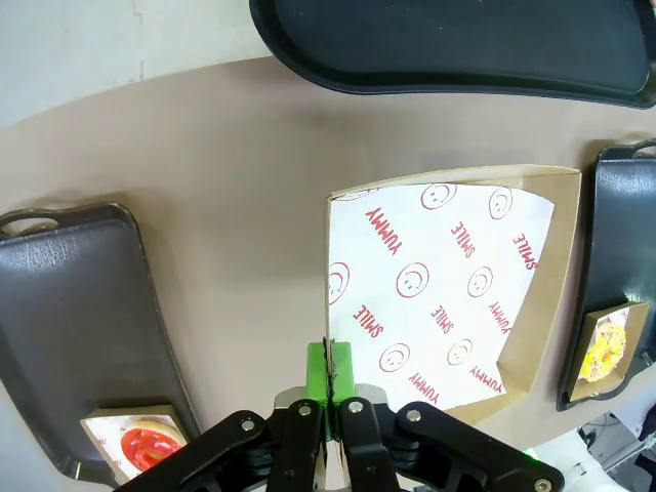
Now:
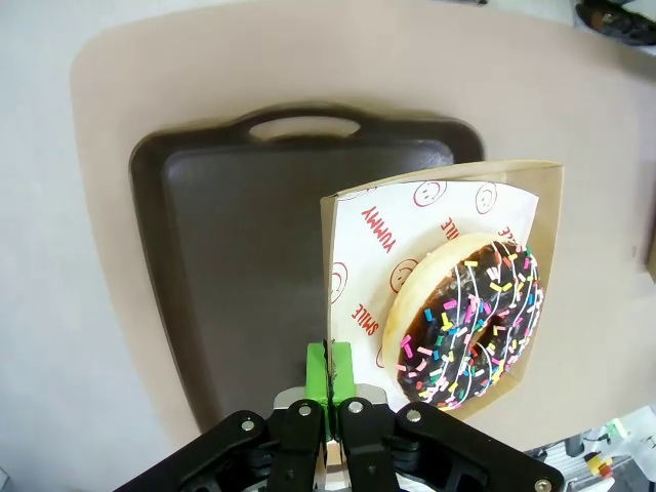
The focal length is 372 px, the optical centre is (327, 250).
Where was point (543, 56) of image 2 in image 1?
[205, 109]
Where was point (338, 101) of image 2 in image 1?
[46, 202]
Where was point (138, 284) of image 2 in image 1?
out of view
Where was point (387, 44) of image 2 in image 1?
[68, 148]
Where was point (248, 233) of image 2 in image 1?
[22, 304]
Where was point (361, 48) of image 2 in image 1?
[53, 156]
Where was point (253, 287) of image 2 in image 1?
[37, 343]
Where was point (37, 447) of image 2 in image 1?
out of view
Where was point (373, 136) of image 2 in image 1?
[69, 225]
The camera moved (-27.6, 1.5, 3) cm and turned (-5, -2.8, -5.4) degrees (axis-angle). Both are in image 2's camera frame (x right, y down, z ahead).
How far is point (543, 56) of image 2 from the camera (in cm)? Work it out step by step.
Match in image 1: (205, 109)
Lens distortion: too large to triangulate
Depth ≈ 26.3 cm
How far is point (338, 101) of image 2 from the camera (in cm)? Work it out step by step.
Match in image 1: (46, 202)
Lens distortion: too large to triangulate
Depth ≈ 27.9 cm
